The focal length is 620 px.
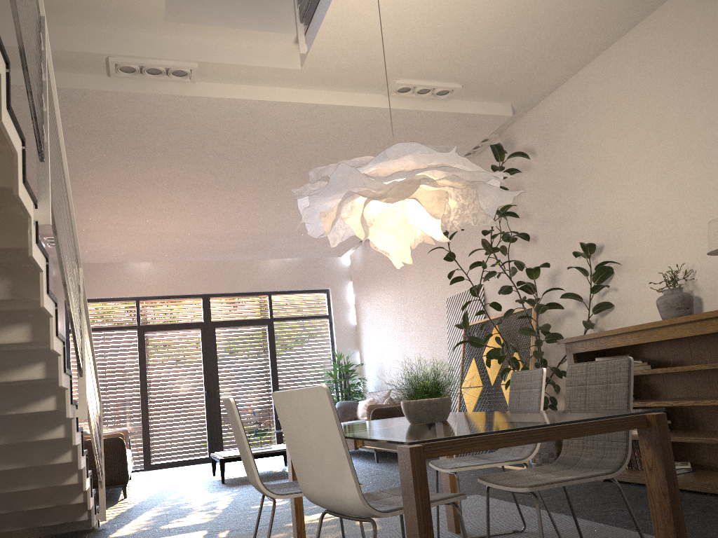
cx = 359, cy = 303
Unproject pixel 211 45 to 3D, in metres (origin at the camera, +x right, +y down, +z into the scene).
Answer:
(-1.16, -2.02, 4.87)

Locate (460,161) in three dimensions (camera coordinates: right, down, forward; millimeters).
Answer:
(456, -638, 2792)

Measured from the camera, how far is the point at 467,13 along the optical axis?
14.9ft

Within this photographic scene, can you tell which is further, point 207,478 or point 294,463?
point 207,478

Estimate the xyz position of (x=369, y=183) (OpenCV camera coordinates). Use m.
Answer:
(0.05, -0.51, 2.66)

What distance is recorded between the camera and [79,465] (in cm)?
413

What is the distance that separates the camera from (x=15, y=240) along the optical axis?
267cm

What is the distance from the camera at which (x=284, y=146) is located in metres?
6.27

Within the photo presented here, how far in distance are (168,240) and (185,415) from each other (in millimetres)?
3177

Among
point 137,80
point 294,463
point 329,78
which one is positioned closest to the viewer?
point 294,463

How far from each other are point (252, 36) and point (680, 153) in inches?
133

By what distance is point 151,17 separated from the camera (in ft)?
14.9

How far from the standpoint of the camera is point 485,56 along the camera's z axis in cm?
517

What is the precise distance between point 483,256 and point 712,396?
3.34 m

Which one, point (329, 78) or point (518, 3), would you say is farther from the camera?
point (329, 78)

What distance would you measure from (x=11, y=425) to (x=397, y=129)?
13.8ft

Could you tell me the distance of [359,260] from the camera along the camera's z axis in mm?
11380

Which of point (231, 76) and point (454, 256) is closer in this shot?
point (231, 76)

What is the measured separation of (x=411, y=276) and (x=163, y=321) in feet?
14.8

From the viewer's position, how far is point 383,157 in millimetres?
2585

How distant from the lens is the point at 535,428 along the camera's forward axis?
202cm

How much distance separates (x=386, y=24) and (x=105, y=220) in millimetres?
4964

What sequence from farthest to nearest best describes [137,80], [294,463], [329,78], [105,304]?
[105,304]
[329,78]
[137,80]
[294,463]
